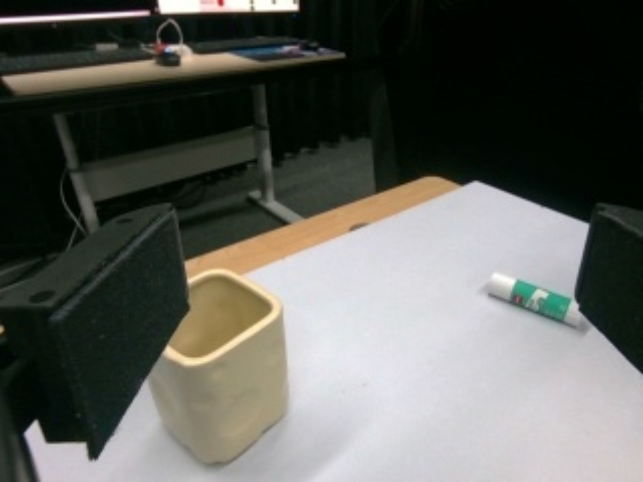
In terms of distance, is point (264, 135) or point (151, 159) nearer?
point (151, 159)

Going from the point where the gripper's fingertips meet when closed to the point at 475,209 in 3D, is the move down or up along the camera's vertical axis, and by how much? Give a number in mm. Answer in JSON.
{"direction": "up", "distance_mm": 50}

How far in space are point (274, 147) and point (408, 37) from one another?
3.978 ft

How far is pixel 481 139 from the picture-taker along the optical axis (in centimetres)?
133.7

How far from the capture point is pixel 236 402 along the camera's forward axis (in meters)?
0.286

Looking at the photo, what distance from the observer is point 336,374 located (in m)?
0.386

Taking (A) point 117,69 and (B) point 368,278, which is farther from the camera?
(A) point 117,69

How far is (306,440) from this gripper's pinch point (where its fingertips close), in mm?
266

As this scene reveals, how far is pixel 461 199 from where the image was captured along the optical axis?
0.691 m

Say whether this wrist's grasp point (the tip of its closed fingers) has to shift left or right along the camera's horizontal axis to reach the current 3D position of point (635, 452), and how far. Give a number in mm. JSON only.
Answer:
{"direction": "right", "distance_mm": 213}

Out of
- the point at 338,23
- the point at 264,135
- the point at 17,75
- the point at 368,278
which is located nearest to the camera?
the point at 368,278

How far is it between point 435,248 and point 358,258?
0.103 m

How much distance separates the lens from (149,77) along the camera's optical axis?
115.7cm

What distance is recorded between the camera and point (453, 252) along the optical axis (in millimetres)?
555

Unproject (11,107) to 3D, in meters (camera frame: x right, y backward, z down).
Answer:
(-0.631, -0.931, -0.273)

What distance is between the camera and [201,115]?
2.164 m

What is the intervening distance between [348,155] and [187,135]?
0.992m

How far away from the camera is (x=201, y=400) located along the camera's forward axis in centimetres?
27.5

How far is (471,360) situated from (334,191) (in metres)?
1.889

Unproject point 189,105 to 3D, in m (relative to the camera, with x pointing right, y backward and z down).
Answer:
(-0.616, -2.105, -0.641)

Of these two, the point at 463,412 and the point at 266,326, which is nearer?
the point at 266,326

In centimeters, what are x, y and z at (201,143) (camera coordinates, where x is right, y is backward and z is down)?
(-49.1, -184.7, -40.4)

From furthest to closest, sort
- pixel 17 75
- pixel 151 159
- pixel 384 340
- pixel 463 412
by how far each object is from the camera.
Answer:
pixel 151 159 → pixel 17 75 → pixel 384 340 → pixel 463 412

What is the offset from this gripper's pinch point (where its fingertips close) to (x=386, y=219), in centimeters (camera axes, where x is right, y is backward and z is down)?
(8.0, -52.9, -3.3)

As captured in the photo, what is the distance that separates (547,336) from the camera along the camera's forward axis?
1.349 ft

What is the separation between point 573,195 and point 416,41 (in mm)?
746

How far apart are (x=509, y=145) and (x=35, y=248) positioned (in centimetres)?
181.6
